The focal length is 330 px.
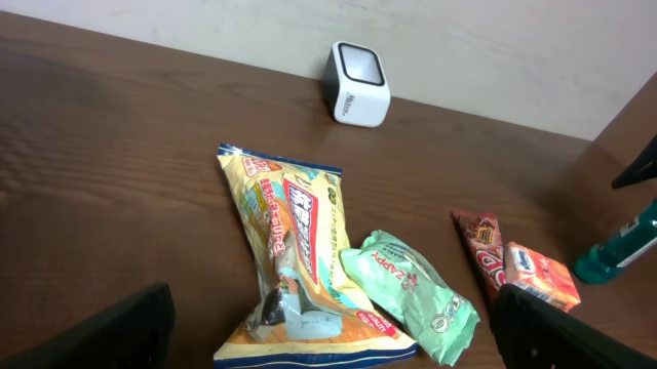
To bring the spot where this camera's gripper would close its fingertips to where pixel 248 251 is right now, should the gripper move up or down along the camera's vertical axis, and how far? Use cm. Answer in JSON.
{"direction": "down", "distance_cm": 2.4}

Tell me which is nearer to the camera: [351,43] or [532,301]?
[532,301]

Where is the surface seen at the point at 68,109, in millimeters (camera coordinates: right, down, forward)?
(-278, -81, 348)

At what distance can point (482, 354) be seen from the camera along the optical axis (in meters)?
0.286

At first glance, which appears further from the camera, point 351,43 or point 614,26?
point 614,26

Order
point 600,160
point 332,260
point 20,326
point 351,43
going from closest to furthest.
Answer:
point 20,326 → point 332,260 → point 351,43 → point 600,160

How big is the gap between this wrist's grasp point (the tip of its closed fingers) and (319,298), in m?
0.148

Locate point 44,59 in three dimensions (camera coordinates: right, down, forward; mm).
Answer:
(-347, -152, 400)

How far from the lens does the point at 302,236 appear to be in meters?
0.254

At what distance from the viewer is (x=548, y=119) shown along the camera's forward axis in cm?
82.8

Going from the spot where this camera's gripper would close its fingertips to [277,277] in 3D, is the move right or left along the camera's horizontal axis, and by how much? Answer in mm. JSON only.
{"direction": "left", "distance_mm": 31}

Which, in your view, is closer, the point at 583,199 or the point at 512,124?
the point at 583,199

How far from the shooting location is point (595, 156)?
829 mm

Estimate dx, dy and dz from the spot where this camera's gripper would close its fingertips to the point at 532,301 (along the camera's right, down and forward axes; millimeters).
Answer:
(49, -6, -16)

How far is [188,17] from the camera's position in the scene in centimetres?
50.8

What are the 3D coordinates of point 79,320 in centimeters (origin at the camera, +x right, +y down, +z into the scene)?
(-15.9, 8.6, 20.9)

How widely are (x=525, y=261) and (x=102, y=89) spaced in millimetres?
519

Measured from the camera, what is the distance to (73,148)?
1.019 ft

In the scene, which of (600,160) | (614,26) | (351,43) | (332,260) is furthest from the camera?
(600,160)

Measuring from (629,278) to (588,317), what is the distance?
0.501 feet

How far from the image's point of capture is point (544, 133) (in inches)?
32.68

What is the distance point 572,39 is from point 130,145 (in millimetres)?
837

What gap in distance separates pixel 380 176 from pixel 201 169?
0.223m

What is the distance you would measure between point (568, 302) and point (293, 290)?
12.13 inches

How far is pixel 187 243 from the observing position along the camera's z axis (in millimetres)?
274

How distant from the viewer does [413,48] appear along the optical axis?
625mm
